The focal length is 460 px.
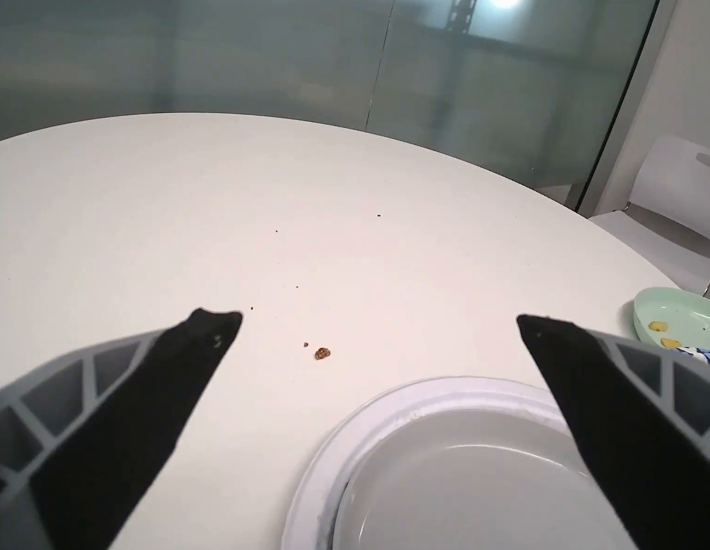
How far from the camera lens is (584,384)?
0.085 meters

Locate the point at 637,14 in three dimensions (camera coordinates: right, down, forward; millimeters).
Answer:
(1113, -1000, 1505)

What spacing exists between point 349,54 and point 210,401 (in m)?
0.886

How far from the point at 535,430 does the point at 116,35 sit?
33.09 inches

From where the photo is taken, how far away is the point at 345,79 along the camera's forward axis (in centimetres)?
99.6

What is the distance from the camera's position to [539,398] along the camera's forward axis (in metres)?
0.320

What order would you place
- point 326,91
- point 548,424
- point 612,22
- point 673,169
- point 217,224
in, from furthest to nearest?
1. point 673,169
2. point 612,22
3. point 326,91
4. point 217,224
5. point 548,424

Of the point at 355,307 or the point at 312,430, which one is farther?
the point at 355,307

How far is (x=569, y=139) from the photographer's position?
1.716 metres

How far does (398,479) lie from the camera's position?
251 mm

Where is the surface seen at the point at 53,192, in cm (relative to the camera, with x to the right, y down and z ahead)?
(-30.7, -7.7, 43.8)

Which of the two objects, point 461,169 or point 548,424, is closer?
point 548,424

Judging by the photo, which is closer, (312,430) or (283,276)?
(312,430)

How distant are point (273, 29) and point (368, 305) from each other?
69.7cm

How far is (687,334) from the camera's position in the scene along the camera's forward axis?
18.32 inches

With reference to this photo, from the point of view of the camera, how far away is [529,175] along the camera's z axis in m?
1.681

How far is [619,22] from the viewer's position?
1.471m

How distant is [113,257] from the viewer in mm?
380

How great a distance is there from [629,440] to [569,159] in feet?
6.562

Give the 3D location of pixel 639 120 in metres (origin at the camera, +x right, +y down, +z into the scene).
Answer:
(1.253, -0.653, 1.789)

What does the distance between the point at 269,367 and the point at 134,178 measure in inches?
12.46

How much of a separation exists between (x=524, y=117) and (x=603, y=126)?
2.136ft

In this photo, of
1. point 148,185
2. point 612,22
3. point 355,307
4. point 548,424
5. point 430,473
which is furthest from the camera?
point 612,22
